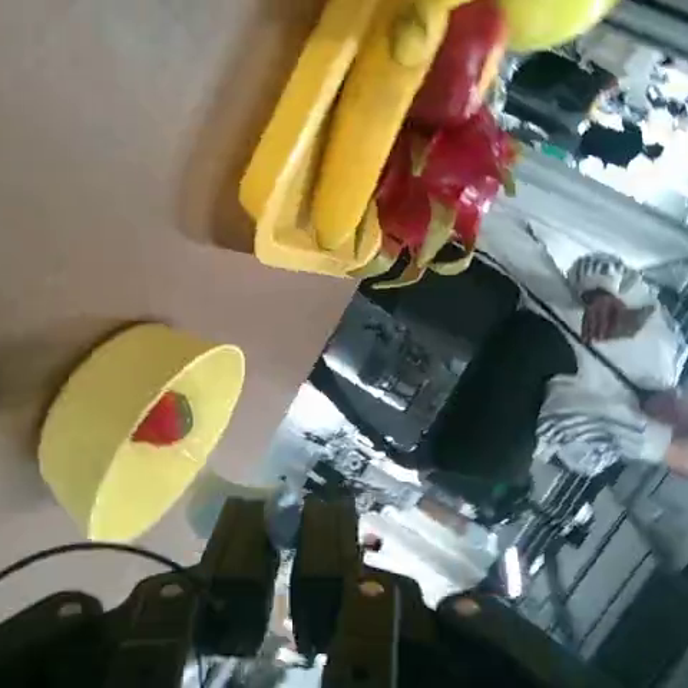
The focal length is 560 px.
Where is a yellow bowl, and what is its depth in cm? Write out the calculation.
Position in the image: (146, 359)
Edge pixels: (72, 515), (195, 337)
Size in the image = √((195 - 72)² + (515 - 337)²) = 216 px
Actual size ≈ 9.6 cm
Distance from the camera = focal length × actual size / size in the image = 560 × 9.6 / 216 = 24.9 cm
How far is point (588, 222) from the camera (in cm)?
607.0
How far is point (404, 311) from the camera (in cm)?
121.1
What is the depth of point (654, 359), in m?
1.103
